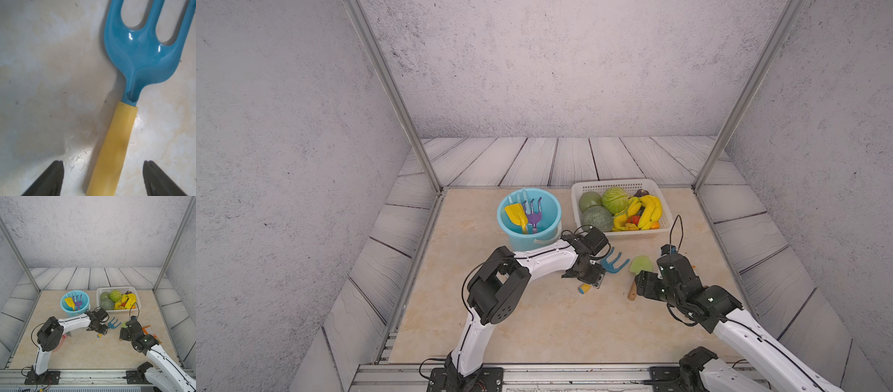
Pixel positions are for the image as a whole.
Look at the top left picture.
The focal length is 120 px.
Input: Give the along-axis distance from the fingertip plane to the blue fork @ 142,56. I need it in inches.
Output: I'd say 1.3 in.
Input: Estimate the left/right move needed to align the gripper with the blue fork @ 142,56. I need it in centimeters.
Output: 3.5 cm right, roughly.
